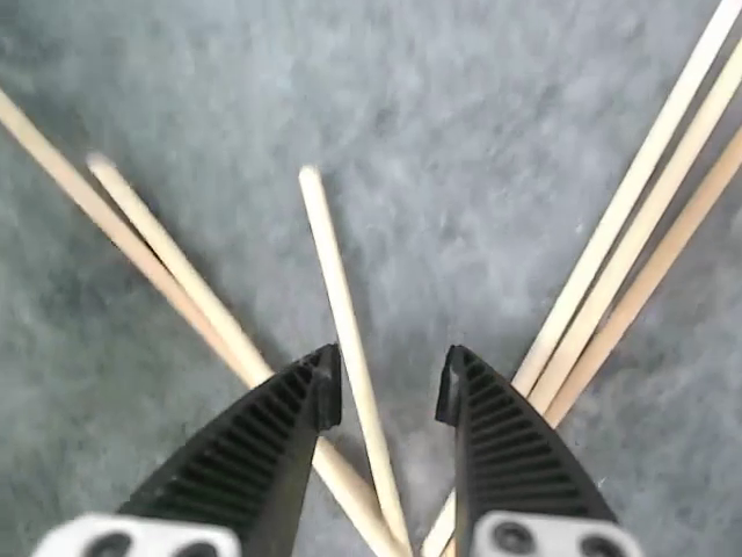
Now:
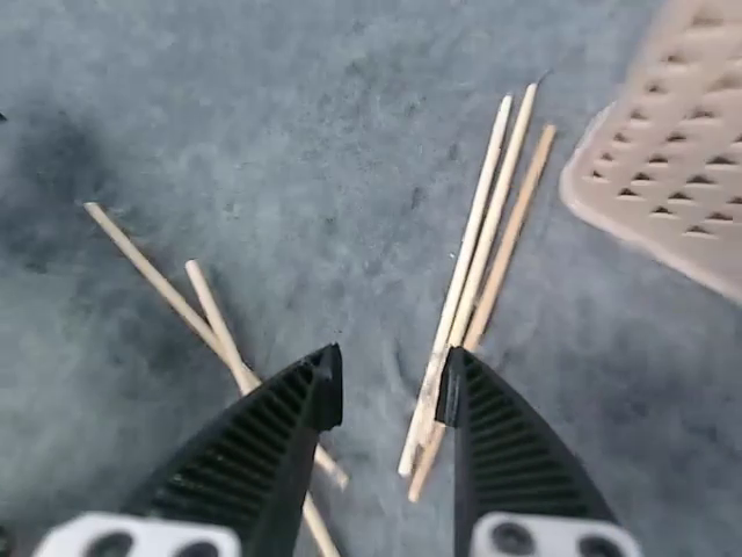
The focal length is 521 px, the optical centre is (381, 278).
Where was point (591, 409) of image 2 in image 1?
[717, 509]
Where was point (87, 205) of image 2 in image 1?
out of view
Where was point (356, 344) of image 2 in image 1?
[384, 338]
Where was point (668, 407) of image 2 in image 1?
out of view
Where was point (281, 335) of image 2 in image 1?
[261, 298]
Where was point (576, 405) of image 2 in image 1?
[698, 500]
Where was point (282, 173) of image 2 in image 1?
out of view
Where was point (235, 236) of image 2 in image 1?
[202, 96]
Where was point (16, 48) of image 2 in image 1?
out of view
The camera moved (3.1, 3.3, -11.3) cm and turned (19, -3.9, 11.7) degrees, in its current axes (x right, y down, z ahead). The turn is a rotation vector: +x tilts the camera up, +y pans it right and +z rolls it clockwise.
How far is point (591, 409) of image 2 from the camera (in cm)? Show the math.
In image 1: (717, 509)
Lens distortion: small
Corrected for the turn = (717, 509) rotated by (-19, 3.9, -11.7) degrees = (927, 675)
Shift in x = 927 - 591 = 336 px
Pixels from centre = 927 - 381 = 546 px
Depth = (focal length · move right - pixels from centre · move ahead) / shift = (521 · 3.1 - 546 · (-11.3)) / 336 = (1615.1 - (-6169.8)) / 336 = 7784.9 / 336 = 23.2 cm
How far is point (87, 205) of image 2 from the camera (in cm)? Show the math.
In image 1: out of view, so can't triangulate
Depth by eye ≈ 28.9 cm
